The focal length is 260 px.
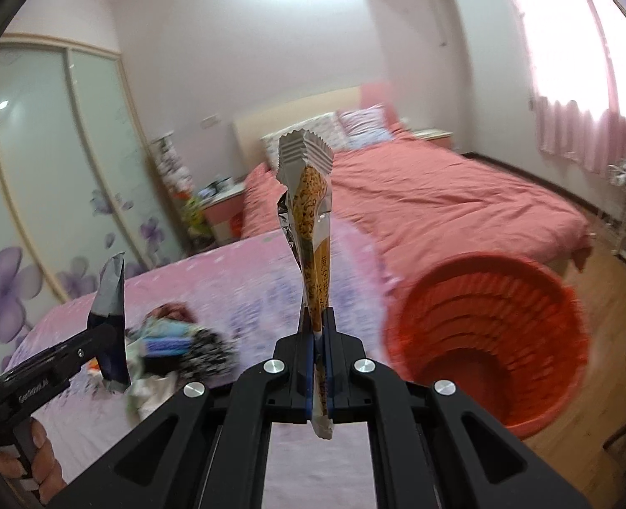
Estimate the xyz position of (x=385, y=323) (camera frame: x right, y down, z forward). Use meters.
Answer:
(0.083, 0.079, 0.281)

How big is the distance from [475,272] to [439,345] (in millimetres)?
156

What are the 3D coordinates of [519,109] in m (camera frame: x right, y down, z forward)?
(1.948, -1.376, 1.555)

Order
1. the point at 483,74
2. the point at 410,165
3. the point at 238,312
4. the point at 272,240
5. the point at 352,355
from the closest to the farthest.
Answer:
the point at 352,355
the point at 238,312
the point at 272,240
the point at 410,165
the point at 483,74

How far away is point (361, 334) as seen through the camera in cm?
26.9

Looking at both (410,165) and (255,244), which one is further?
(410,165)

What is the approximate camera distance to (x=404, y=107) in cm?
216.7

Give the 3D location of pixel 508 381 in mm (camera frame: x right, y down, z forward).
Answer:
(334, 221, 307)

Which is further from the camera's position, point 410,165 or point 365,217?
point 410,165

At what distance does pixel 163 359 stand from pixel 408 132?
2349 mm

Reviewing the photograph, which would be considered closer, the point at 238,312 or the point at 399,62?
the point at 238,312

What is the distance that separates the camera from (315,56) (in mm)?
1823

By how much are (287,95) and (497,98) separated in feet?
6.96

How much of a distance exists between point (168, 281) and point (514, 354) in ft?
2.20

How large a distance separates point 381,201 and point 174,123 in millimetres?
2001

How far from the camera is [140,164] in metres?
1.79

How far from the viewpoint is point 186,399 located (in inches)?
2.30

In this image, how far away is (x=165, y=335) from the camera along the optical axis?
279 mm

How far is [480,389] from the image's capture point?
1.097 ft

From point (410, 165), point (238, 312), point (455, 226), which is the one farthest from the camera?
point (410, 165)

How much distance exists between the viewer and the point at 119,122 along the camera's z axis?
1494mm

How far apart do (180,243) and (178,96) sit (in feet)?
4.61

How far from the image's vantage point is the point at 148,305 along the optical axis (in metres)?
0.43
